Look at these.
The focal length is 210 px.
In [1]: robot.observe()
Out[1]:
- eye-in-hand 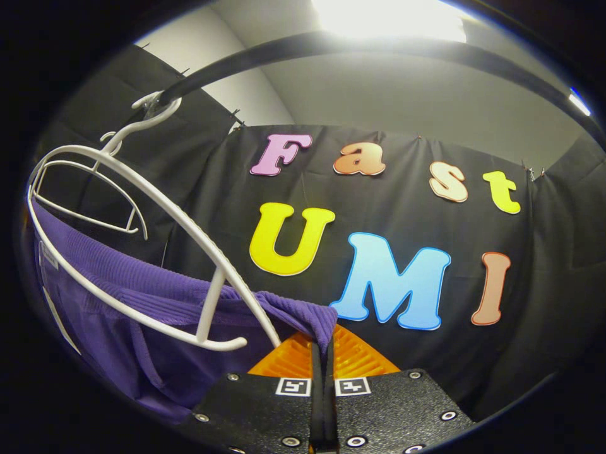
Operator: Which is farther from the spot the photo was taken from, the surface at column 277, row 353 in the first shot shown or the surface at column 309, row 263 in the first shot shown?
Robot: surface at column 309, row 263 in the first shot shown
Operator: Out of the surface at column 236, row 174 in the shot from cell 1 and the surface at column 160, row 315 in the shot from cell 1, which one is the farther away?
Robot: surface at column 236, row 174 in the shot from cell 1
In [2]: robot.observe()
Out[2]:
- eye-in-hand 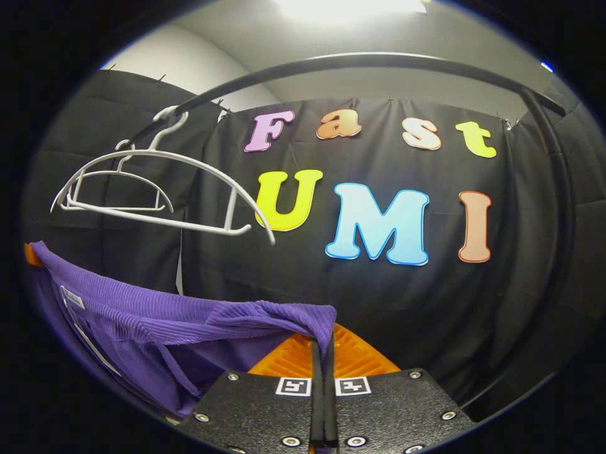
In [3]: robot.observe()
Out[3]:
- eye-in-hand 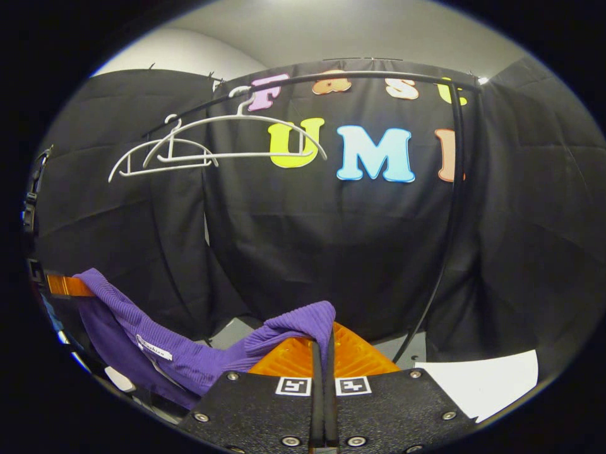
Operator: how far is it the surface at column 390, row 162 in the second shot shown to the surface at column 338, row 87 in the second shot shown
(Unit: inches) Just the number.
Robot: 103.4
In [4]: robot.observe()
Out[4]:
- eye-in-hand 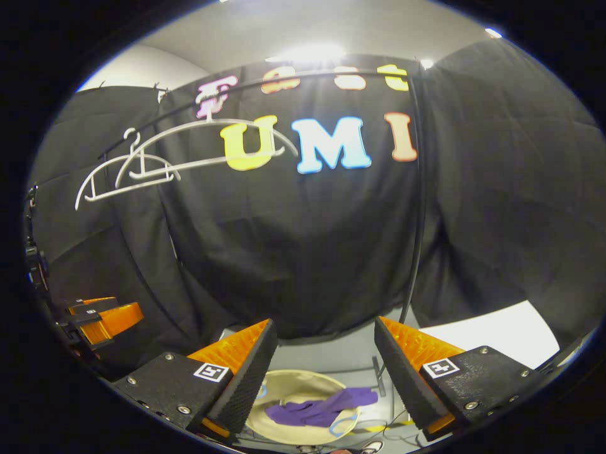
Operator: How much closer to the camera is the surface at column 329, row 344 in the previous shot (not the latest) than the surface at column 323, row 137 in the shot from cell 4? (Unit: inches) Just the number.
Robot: 31.8
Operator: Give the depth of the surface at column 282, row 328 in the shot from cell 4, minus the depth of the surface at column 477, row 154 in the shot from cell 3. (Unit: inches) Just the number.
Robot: 18.2
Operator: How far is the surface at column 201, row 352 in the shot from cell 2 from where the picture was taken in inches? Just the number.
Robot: 5.4
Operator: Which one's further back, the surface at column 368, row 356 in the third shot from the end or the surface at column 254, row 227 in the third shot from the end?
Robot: surface at column 254, row 227 in the third shot from the end
